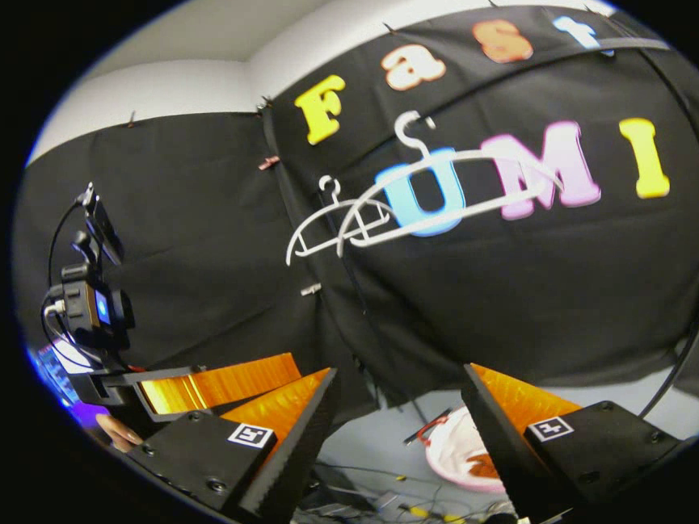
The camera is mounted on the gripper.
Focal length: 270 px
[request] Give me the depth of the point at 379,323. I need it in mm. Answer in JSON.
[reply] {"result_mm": 1199}
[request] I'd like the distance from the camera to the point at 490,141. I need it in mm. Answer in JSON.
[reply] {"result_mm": 639}
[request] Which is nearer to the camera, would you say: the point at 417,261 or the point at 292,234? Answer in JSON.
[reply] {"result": "point at 417,261"}
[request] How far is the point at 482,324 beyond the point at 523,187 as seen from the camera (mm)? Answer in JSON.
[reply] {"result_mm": 292}
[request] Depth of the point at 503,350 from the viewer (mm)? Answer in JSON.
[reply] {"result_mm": 916}
